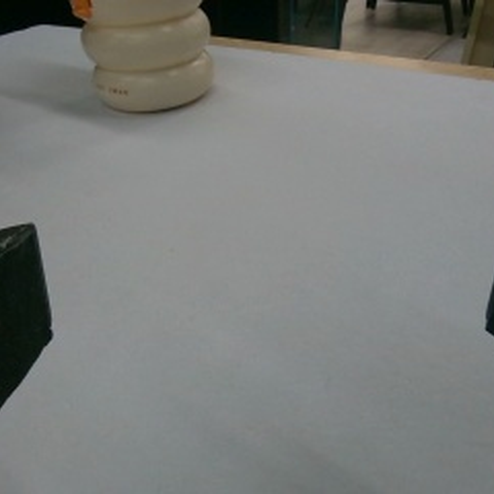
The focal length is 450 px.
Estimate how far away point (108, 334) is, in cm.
18.2
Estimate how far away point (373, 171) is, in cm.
26.7
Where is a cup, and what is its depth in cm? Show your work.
Position in the image: (149, 56)
Edge pixels: (89, 56), (208, 56)
Span in pixels = 208 - 89 = 119 px
Physical span ≈ 9.4 cm
Depth = focal length * physical span / span in pixels = 450 * 9.4 / 119 = 35.5 cm
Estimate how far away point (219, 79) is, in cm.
41.9
